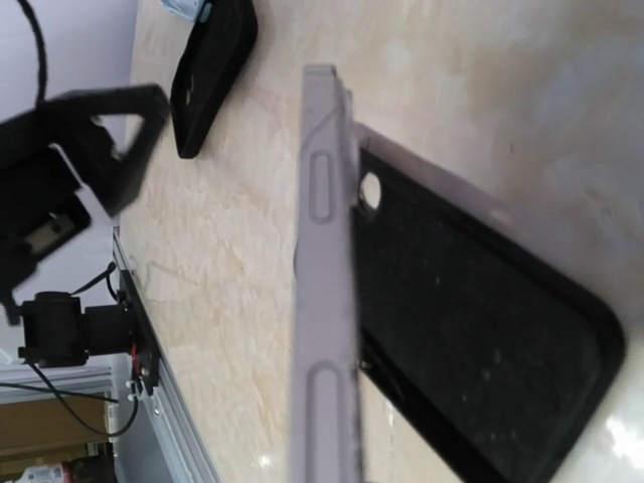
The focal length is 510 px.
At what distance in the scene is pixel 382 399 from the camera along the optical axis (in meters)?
0.208

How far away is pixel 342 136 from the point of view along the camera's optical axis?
89 millimetres

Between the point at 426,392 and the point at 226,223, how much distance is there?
0.214m

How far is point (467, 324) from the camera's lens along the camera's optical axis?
16.0 centimetres

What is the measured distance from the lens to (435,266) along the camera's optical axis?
0.172 meters

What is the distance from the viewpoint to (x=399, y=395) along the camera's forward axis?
0.186 metres

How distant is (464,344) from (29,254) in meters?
0.185

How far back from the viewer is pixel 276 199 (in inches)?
11.27

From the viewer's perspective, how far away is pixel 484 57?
6.11 inches

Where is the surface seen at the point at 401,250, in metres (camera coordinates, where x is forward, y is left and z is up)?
(0.187, -0.031, -0.003)

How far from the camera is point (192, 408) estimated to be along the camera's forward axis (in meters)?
0.450

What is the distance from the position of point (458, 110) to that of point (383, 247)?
0.195 feet

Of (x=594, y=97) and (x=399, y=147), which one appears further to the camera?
(x=399, y=147)

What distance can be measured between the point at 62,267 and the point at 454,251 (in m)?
0.783

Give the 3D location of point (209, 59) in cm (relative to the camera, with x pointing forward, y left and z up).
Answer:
(36.5, 8.0, 13.5)

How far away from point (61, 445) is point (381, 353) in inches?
68.56

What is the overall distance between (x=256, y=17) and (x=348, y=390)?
29.7cm

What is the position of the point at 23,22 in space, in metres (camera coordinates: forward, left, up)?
(0.595, 0.390, 0.291)

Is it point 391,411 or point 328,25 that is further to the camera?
point 328,25

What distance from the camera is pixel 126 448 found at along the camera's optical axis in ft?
2.619

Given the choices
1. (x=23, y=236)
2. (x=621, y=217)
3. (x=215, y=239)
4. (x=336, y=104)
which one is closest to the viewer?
(x=336, y=104)

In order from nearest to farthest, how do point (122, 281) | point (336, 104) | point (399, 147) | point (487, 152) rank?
point (336, 104)
point (487, 152)
point (399, 147)
point (122, 281)

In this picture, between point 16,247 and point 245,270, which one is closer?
point 16,247
